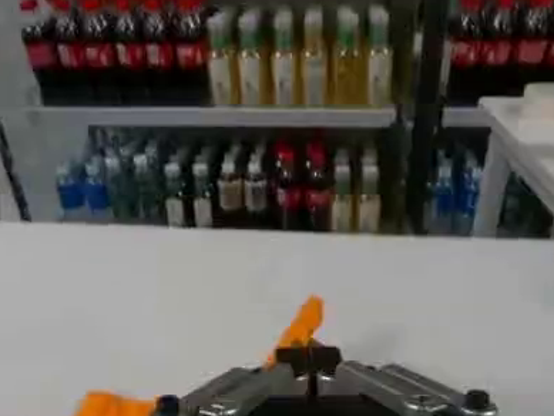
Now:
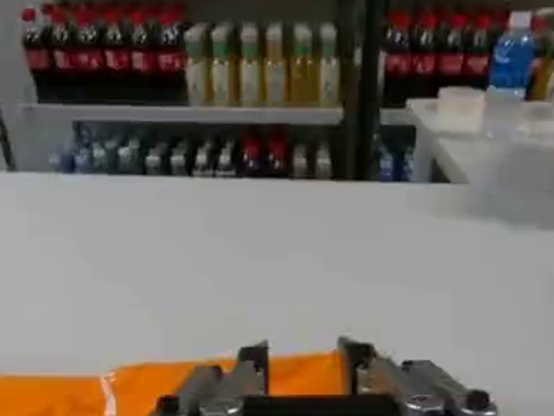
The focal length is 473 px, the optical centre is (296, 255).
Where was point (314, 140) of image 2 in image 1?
[358, 143]
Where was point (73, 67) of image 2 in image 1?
[80, 64]
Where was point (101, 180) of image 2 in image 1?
[83, 233]
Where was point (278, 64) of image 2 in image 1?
[318, 57]
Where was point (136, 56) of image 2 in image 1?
[151, 49]
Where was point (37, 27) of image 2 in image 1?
[39, 18]
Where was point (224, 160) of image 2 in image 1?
[253, 168]
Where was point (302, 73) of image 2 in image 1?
[347, 66]
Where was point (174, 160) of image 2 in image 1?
[197, 169]
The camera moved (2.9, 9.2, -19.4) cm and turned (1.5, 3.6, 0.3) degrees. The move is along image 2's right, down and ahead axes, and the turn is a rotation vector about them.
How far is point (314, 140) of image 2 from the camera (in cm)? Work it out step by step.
Same point in image 1: (358, 143)
Lens distortion: small
Without the rotation = (358, 143) rotated by (-1.5, -3.6, -0.3) degrees = (327, 156)
Parallax in y = 156 - 140 = 16 px
Pixels from centre = 156 - 255 = -99 px
Depth = (focal length × move down - pixels from centre × move ahead) / parallax = (473 × 9.2 - (-99) × (-19.4)) / 16 = (4351.6 - 1920.6) / 16 = 2431 / 16 = 151.9 cm
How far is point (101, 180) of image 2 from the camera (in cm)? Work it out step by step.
Same point in image 1: (83, 233)
Lens distortion: small
Without the rotation = (83, 233) rotated by (-1.5, -3.6, -0.3) degrees = (46, 246)
Parallax in y = 246 - 180 = 66 px
Pixels from centre = 246 - 255 = -9 px
Depth = (focal length × move down - pixels from centre × move ahead) / parallax = (473 × 9.2 - (-9) × (-19.4)) / 66 = (4351.6 - 174.6) / 66 = 4177 / 66 = 63.3 cm
